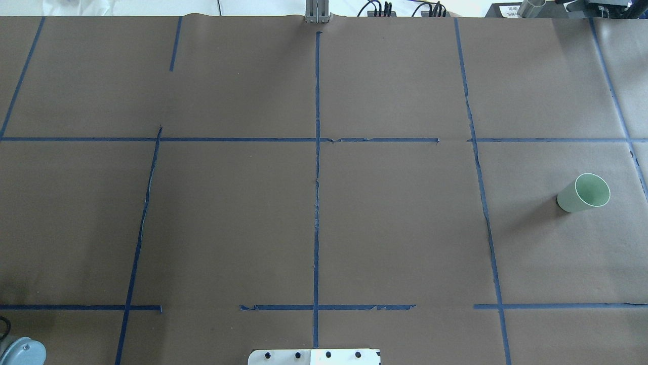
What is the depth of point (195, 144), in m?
0.890
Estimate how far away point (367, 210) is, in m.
0.833
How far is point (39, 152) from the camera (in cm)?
88.3
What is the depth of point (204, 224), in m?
0.820
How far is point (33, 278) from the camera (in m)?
0.767
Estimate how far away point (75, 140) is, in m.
0.893
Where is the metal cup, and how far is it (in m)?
(530, 8), 1.068 m
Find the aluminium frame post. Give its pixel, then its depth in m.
(317, 11), 0.989 m
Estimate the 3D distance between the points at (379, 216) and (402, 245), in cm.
8.3
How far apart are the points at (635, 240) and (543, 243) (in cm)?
21.6
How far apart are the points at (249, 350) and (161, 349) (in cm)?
18.0
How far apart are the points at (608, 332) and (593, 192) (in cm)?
30.2
